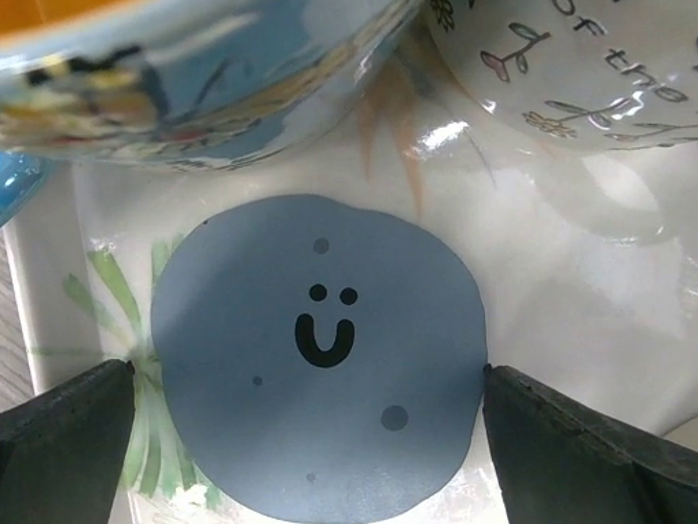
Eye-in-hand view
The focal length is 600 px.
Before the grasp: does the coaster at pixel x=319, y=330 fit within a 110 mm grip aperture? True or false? true
